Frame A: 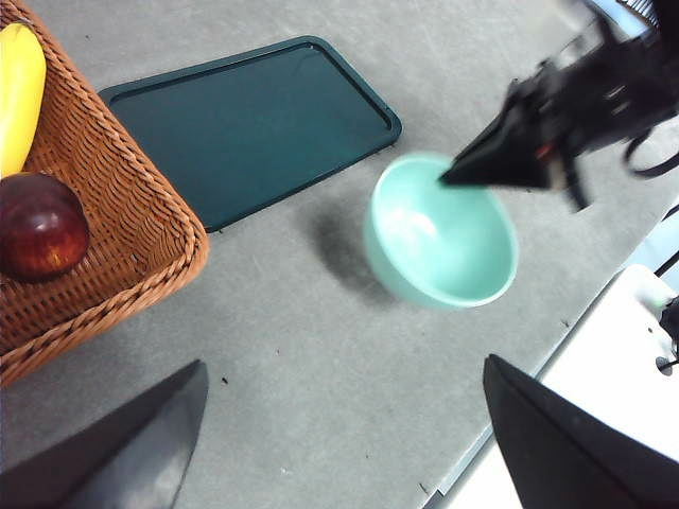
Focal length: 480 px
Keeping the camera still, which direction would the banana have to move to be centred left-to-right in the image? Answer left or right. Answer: right
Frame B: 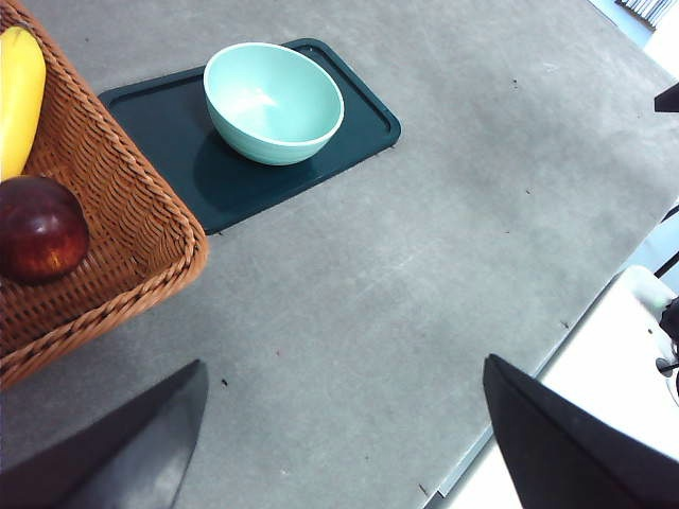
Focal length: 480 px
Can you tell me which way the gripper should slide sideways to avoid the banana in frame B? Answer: right
